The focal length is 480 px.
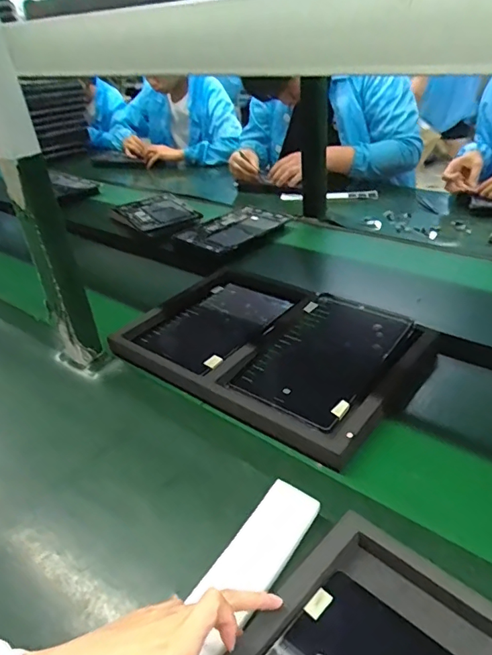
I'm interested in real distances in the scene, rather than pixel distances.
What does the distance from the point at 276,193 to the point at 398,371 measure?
2.656 ft

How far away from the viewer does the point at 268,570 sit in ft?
1.46

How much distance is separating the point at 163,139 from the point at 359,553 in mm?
1564

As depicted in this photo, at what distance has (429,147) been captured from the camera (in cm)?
228.7

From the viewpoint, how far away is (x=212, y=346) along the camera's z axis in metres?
0.74

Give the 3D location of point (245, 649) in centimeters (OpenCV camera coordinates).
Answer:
(-0.1, 25.1, 37.0)

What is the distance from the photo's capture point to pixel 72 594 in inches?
17.60

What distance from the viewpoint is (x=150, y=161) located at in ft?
5.01

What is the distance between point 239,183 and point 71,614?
1.13 metres

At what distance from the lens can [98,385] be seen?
26.08 inches

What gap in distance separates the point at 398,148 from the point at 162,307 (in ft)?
2.92

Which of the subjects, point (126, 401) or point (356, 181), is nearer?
point (126, 401)

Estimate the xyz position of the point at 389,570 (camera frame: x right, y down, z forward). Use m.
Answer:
(0.129, 0.218, 0.426)

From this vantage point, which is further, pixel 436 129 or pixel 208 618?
pixel 436 129

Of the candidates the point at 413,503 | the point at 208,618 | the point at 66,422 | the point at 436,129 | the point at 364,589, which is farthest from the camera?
the point at 436,129

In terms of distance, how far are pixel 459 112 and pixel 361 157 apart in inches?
43.40

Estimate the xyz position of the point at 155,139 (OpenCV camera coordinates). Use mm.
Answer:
(-312, -649, 1667)

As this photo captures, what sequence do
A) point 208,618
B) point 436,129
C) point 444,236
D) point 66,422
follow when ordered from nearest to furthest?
point 208,618 < point 66,422 < point 444,236 < point 436,129

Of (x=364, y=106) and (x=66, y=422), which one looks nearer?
(x=66, y=422)

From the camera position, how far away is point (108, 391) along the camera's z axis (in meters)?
0.65

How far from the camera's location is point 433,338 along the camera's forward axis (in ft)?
2.33

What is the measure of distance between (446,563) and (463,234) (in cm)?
79.6

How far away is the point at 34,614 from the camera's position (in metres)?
0.43
